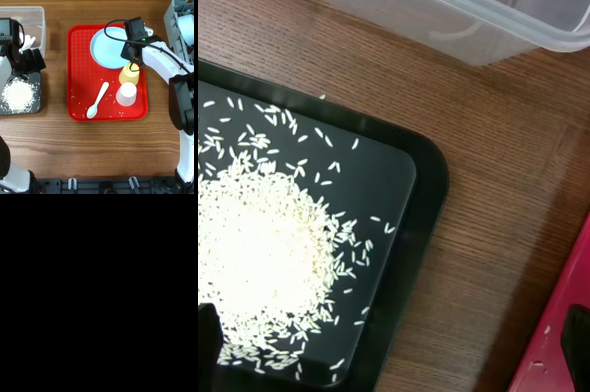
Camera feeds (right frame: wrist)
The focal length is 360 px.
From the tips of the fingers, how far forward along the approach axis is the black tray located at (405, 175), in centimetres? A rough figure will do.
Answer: 13 centimetres
